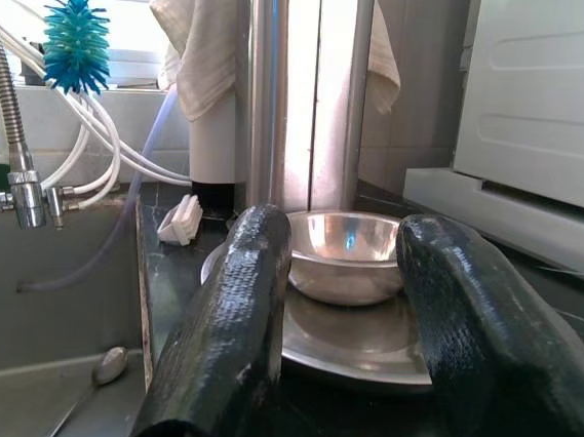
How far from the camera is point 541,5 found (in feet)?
1.446

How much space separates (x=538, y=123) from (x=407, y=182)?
21.4 centimetres

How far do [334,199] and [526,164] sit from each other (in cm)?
24.2

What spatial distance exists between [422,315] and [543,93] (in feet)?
1.503

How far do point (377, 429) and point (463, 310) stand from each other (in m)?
0.133

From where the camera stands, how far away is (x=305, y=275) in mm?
263

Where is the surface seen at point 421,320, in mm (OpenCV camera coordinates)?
(27, 21, 87)

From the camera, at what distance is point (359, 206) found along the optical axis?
519 mm

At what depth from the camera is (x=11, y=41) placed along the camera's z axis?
0.372 meters

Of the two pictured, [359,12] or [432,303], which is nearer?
[432,303]

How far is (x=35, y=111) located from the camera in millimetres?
492

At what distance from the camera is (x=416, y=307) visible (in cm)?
9.1

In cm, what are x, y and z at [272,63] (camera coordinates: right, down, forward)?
(-1.7, -13.1, 34.3)

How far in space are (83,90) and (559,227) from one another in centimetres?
49.7

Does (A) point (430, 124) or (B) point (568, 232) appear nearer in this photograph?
(B) point (568, 232)

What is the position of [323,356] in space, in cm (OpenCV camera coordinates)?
(1.7, 7.4, 22.4)

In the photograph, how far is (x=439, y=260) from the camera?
7.7cm

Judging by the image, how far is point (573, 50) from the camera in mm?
413

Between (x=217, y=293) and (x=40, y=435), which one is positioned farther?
(x=40, y=435)

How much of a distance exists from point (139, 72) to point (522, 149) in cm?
51.6

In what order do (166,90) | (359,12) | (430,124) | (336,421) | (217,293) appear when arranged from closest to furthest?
(217,293) < (336,421) < (359,12) < (166,90) < (430,124)

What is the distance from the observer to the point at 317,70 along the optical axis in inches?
13.64

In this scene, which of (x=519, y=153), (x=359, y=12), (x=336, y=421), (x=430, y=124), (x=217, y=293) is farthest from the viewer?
(x=430, y=124)
